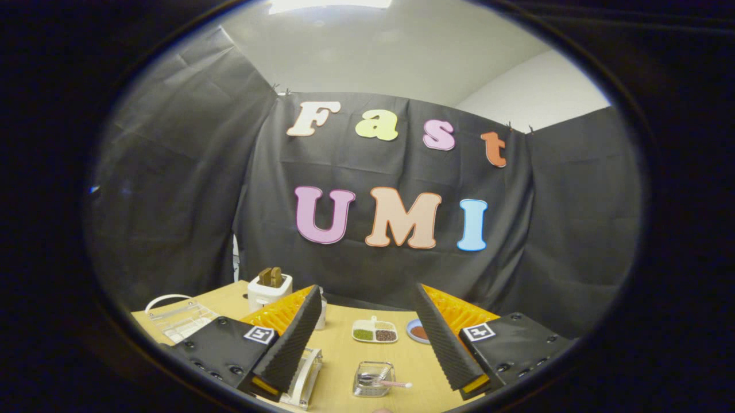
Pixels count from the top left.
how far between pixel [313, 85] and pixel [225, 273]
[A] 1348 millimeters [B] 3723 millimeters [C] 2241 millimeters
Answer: C
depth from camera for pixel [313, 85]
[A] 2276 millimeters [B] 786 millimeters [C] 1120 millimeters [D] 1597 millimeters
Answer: D
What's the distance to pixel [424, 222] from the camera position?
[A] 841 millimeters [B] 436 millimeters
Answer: A
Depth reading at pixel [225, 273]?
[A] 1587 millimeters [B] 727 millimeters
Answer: B
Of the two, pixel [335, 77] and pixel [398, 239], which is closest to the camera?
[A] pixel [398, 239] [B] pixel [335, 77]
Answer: A
